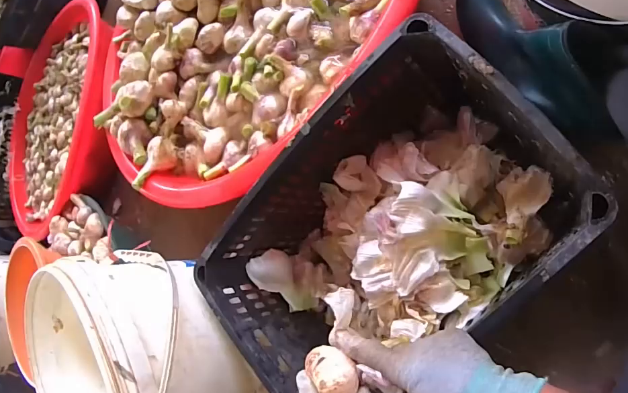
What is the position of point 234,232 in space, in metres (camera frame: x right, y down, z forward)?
(-0.102, 0.043, 0.523)

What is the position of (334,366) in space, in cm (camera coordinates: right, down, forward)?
(1.2, 13.3, 30.9)

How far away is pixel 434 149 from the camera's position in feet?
1.753

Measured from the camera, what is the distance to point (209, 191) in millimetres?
557

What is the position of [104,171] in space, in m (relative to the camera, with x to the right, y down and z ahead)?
(-0.640, -0.094, 1.133)

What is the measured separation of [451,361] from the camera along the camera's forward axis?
0.919ft

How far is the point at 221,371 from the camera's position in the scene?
0.526 metres

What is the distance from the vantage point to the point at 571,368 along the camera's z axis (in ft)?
1.582

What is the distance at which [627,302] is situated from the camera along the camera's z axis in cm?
45.3

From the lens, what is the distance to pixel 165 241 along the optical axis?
908mm

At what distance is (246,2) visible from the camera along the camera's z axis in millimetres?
594

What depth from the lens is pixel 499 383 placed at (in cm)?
26.7
